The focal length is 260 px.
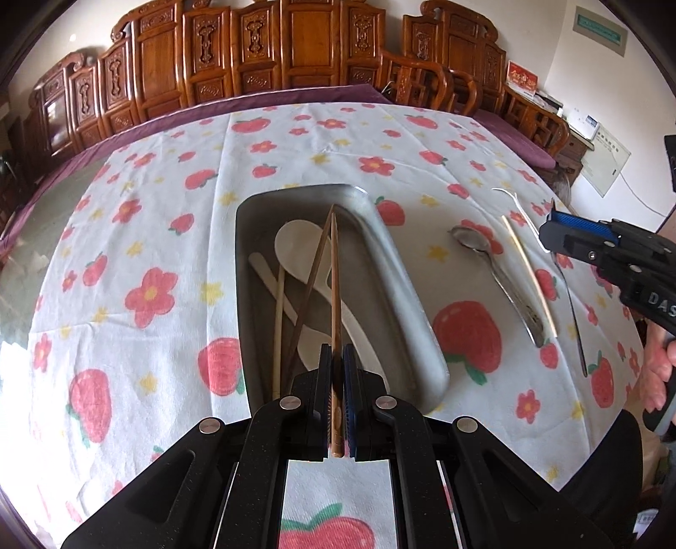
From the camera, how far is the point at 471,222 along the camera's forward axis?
0.305 m

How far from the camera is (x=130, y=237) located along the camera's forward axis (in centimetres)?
25.2

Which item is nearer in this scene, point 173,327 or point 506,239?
point 173,327

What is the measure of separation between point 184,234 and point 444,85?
2.616 feet

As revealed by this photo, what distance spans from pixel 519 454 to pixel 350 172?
390 mm

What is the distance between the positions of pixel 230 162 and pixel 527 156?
3.620 ft

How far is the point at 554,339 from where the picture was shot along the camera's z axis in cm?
22.0

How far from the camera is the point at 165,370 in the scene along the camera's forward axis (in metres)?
0.179

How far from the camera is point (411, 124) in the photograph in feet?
1.542

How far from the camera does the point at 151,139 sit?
16.05 inches

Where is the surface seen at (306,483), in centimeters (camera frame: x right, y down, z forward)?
(-2.3, 14.0, 14.7)

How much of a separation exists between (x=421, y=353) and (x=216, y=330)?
0.167 metres

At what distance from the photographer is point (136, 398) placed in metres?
0.160

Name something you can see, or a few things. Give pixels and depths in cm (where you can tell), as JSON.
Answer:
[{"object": "brown wooden chopstick", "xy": [335, 295]}, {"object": "metal tray", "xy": [397, 270], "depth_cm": 19.4}, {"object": "pale chopstick", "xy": [277, 321], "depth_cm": 20.0}]

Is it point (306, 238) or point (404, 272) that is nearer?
point (404, 272)

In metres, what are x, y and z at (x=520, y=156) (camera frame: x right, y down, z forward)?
(0.738, -0.530, 0.758)

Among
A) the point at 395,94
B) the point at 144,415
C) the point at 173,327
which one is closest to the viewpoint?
the point at 144,415

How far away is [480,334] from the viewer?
0.220m
